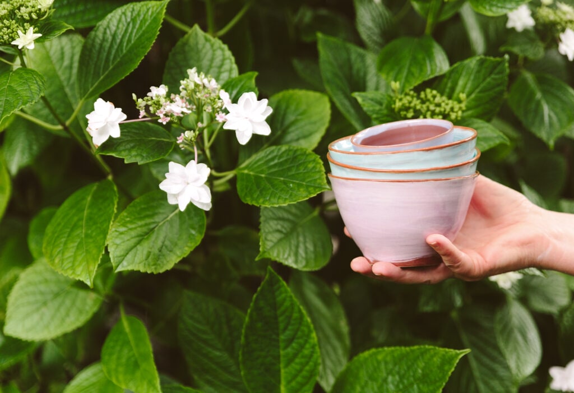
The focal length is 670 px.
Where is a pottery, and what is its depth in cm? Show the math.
Position in the image: (402, 215)
Opposite edges: (342, 218), (467, 210)
Size in the image = √((467 − 342)² + (218 − 210)²) = 125 px
Physical size ≈ 10.5 cm
Distance = focal length × physical size / size in the image = 670 × 10.5 / 125 = 56.3 cm
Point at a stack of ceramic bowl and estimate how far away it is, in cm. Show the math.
Position in the image: (404, 186)
Opposite edges: (352, 237), (464, 126)
Size in the image = √((464 − 352)² + (237 − 126)²) = 158 px
Physical size ≈ 13.1 cm
Distance = focal length × physical size / size in the image = 670 × 13.1 / 158 = 55.6 cm
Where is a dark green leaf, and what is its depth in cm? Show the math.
Position in the image: (81, 230)
Opposite edges: (63, 273), (103, 180)
Size in the image = √((103 − 63)² + (273 − 180)²) = 101 px
Physical size ≈ 9.7 cm
Distance = focal length × physical size / size in the image = 670 × 9.7 / 101 = 64.3 cm
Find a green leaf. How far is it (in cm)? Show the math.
Position in the image: (399, 370)
Opposite edges: (337, 378), (468, 352)
Size in the image = √((468 − 337)² + (378 − 352)²) = 134 px
Physical size ≈ 11.6 cm
Distance = focal length × physical size / size in the image = 670 × 11.6 / 134 = 58.0 cm
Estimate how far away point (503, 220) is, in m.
0.699
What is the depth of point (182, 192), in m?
0.574
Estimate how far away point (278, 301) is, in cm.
59.4
